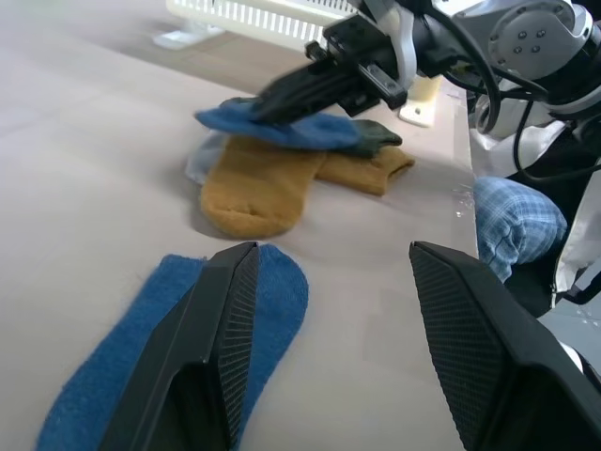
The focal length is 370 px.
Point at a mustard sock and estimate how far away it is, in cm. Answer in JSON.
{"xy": [255, 190], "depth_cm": 25.9}
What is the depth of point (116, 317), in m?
0.185
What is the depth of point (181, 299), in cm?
7.2
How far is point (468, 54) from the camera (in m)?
0.247
